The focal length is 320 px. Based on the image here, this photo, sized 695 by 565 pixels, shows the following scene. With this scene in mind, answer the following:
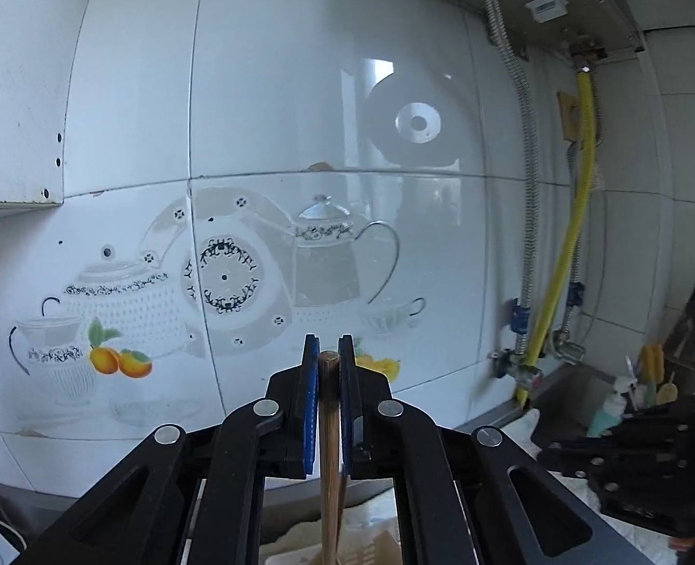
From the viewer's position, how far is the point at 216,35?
0.208m

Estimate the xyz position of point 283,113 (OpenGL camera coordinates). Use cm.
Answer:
(-5.6, 14.9, -25.3)

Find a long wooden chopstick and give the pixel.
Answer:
(329,472)

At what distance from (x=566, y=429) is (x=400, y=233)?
1.881 feet

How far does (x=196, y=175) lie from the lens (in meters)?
0.237

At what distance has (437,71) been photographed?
0.993 ft

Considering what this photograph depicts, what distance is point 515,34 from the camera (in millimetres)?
328

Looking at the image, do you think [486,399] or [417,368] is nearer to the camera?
[417,368]

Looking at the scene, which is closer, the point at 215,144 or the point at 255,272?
the point at 215,144

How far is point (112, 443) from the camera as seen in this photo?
0.247 meters

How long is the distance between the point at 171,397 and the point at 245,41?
34.5 centimetres

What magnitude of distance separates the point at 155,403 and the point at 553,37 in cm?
69.2

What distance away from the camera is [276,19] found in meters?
0.225

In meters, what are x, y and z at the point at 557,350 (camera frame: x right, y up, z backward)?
(0.358, -0.122, -0.456)

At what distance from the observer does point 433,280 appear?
1.162 feet

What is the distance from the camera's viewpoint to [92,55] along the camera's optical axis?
0.535 ft

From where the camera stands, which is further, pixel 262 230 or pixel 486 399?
pixel 486 399

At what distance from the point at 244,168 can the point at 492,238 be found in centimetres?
30.5
